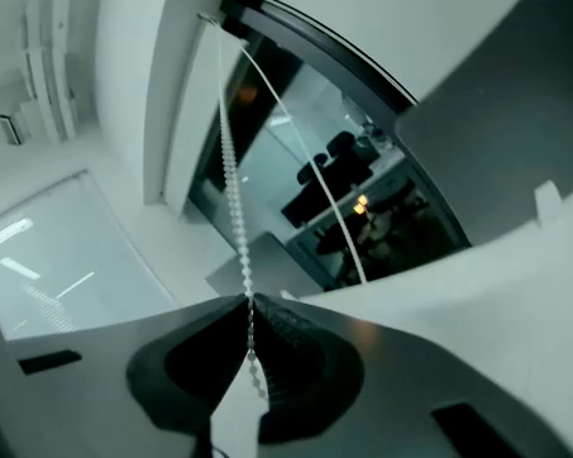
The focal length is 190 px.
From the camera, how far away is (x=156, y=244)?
1199 mm

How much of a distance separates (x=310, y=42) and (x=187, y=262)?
1.44 m

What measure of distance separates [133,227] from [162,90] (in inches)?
40.23

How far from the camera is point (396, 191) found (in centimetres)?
159.9

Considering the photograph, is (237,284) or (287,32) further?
(237,284)

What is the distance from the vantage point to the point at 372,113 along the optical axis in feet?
1.58

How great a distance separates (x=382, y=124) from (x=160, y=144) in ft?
3.53

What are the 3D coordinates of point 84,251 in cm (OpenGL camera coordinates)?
(-137.2, -21.2, -88.6)

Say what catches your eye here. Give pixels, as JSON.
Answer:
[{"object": "beaded strand", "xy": [237, 205]}]

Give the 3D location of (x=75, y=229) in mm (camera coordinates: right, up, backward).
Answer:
(-1490, -66, -876)

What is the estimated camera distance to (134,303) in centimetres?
100.0

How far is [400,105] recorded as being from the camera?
17.27 inches

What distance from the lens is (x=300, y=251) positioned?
1.96m

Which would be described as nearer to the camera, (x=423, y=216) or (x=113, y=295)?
(x=113, y=295)

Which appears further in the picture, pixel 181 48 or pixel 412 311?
pixel 181 48

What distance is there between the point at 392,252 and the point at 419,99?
5.931ft

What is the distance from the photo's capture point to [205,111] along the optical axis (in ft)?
2.16

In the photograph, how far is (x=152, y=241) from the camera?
46.92 inches
